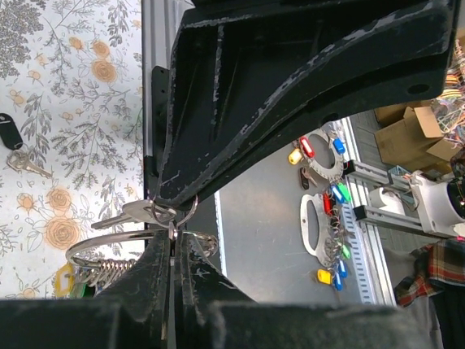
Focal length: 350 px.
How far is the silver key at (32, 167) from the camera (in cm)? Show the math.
Real span ~ 5.2 cm
Edge pixels: (9, 155), (50, 176)
Span in the image = sqrt((50 - 9)**2 + (176 - 155)**2) = 46 px
Distance = focal length * real span / span in the image = 350 * 5.2 / 46 = 39.6 cm
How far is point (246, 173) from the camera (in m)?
0.620
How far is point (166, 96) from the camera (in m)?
0.563
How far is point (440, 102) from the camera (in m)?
2.699
